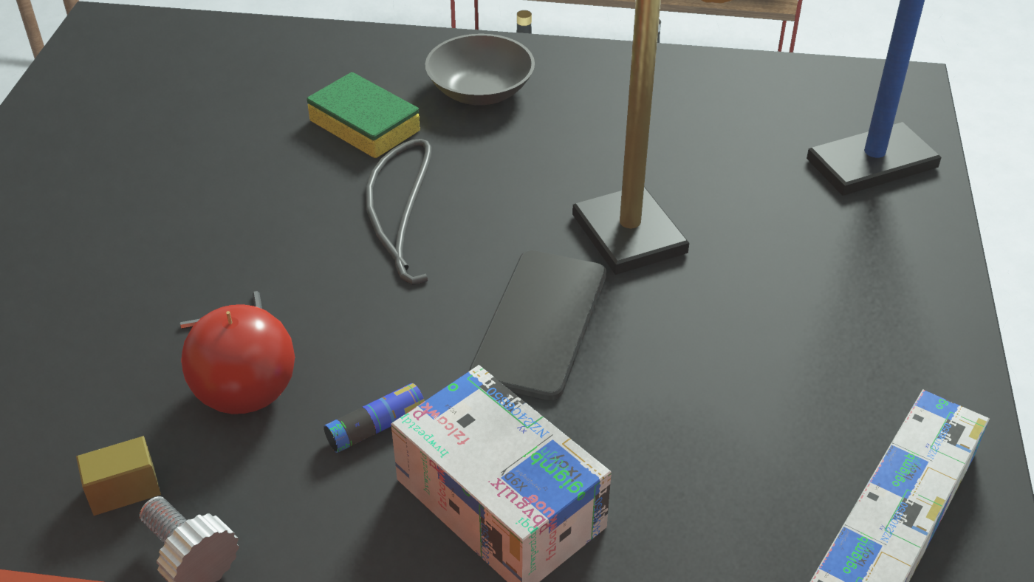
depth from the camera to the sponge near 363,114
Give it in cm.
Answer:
About 110.4 centimeters from the camera.
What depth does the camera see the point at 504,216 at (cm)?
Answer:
Close to 104.3 centimeters.
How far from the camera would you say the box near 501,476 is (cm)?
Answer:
Maybe 77.1 centimeters.
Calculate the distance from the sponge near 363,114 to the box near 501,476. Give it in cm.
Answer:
Roughly 44.8 centimeters in a straight line.
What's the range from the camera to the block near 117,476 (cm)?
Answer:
Somewhere near 80.7 centimeters.
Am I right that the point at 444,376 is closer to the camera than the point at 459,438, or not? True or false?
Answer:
False.
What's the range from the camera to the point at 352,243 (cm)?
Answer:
It's 101.9 centimeters away.
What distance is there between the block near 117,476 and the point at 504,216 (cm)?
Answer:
38.8 centimeters or so.
